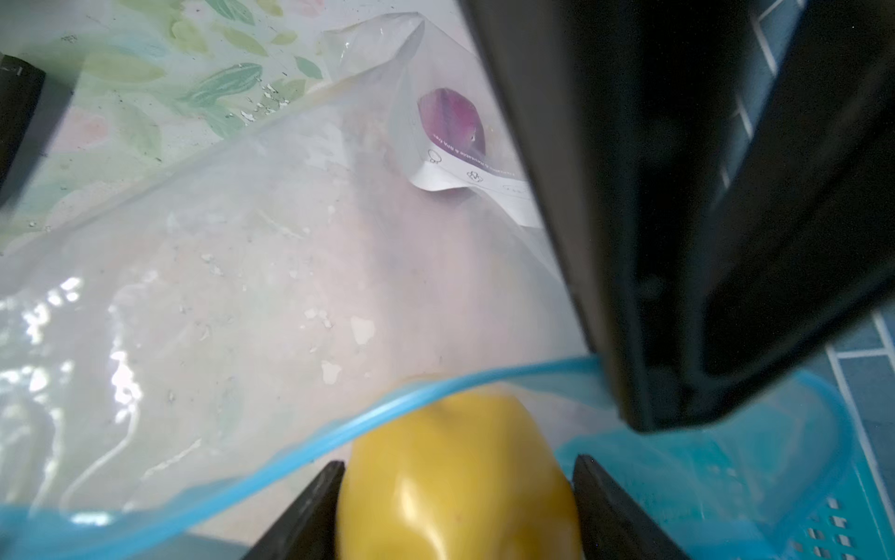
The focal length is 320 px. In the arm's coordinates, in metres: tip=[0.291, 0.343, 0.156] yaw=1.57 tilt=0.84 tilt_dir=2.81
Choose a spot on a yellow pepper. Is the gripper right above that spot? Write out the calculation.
Yellow pepper: pixel (455, 485)
Spot straight below the gripper: (451, 473)
Offset right in the image ≈ -0.009 m
Offset up in the image ≈ 0.003 m
Image right, in the arm's axes = (cos(yaw), sin(yaw)) = (cos(1.57), sin(1.57)) = (0.001, 1.000)
Image up, in the arm's axes = (-sin(yaw), cos(yaw)) = (-1.000, 0.001)
Move = offset right * image right + offset up * image up = -0.009 * (0.001, 1.000) + 0.003 * (-1.000, 0.001) = (-0.003, -0.009) m
Target = tip + move = (0.291, 0.343) + (-0.003, -0.009) = (0.288, 0.334) m
Distance to move = sqrt((-0.003)^2 + (-0.009)^2) = 0.009 m
Lined up (within 0.02 m)? 0.009 < 0.02, so yes
